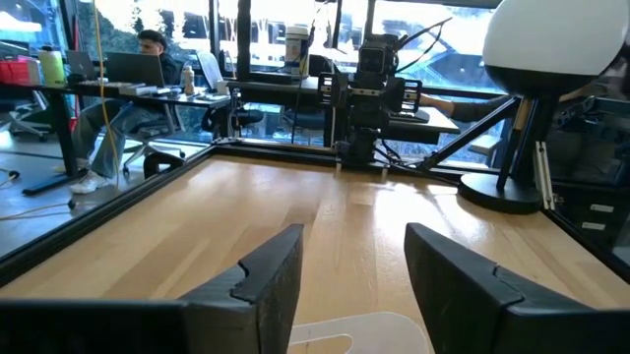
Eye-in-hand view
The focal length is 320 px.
depth order the spot at pixel (62, 63) vs the spot at pixel (304, 108) - farther:
The spot at pixel (62, 63).
the spot at pixel (99, 108) z distance from camera:
2578 mm.
the spot at pixel (18, 249) distance from lens:
357 mm.
